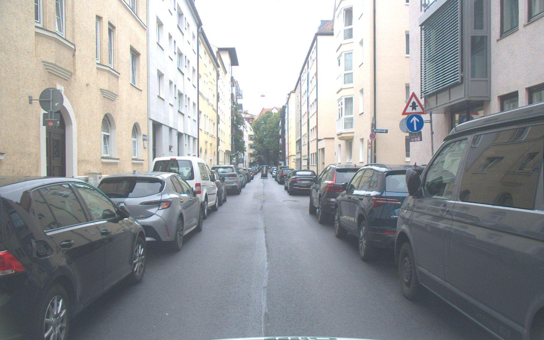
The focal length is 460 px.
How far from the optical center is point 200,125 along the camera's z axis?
144ft

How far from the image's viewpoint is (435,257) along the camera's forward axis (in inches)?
187

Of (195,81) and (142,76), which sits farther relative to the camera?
(195,81)

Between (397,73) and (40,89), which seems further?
(397,73)

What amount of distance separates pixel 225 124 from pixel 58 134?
189 feet

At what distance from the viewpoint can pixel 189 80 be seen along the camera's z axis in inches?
1410

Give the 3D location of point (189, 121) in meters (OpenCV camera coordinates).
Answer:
(-6.74, -3.38, 35.30)

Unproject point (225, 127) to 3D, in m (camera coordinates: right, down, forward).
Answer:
(-7.91, -5.91, 71.00)

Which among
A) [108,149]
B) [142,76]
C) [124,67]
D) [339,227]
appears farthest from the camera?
[142,76]

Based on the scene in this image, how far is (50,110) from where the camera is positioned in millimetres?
11437

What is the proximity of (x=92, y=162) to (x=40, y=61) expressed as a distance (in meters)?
4.32

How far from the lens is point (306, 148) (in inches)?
2388

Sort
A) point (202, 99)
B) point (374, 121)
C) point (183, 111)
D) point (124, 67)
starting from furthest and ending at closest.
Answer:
point (202, 99) → point (183, 111) → point (374, 121) → point (124, 67)

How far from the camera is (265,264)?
7.31 m

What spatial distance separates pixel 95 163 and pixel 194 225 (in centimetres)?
725

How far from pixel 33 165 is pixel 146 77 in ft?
39.6

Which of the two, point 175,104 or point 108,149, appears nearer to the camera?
point 108,149

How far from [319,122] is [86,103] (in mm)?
34381

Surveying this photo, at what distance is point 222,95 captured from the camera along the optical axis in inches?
2655

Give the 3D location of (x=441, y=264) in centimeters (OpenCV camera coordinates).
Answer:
(167, 94, 463)

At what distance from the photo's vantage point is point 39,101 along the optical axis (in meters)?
11.9

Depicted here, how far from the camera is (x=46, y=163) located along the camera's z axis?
12.7m

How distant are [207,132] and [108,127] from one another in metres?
28.7
